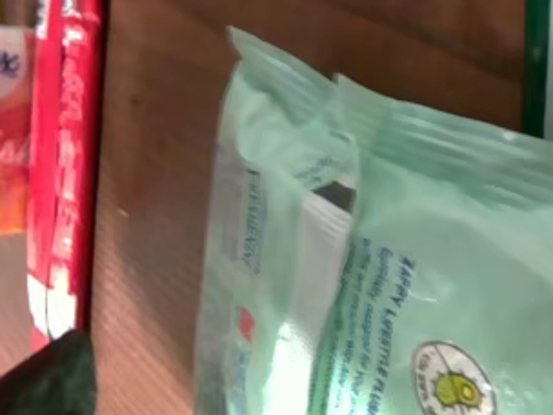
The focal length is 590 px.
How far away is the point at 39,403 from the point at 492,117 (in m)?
0.079

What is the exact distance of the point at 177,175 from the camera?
0.161 metres

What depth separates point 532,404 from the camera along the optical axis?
7.9 centimetres

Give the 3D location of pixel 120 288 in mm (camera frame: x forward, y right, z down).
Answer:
(191, -49, 25)

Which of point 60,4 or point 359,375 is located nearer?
point 359,375

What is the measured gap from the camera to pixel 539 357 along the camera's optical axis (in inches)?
2.95

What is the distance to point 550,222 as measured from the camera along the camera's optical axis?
0.258ft

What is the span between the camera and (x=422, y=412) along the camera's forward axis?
87 mm

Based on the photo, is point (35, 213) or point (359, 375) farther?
point (35, 213)

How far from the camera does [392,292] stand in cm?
8.9

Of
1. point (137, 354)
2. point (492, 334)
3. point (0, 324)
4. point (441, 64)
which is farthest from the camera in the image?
point (0, 324)

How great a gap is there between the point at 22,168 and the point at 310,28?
130 mm

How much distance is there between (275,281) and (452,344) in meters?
0.037

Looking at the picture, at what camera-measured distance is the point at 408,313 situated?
3.41 inches

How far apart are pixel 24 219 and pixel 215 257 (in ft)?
0.379

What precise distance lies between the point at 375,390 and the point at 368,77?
0.185 ft

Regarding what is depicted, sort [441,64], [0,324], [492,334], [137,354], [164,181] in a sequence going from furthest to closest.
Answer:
[0,324], [137,354], [164,181], [441,64], [492,334]

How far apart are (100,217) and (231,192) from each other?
90 millimetres

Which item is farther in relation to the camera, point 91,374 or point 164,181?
point 164,181

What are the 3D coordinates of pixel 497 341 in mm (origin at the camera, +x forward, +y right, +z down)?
(78, 29, 17)

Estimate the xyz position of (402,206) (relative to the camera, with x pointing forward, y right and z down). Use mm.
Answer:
(88, 19, 0)

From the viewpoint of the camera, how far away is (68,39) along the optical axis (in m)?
0.179

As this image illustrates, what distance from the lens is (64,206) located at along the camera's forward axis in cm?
19.5
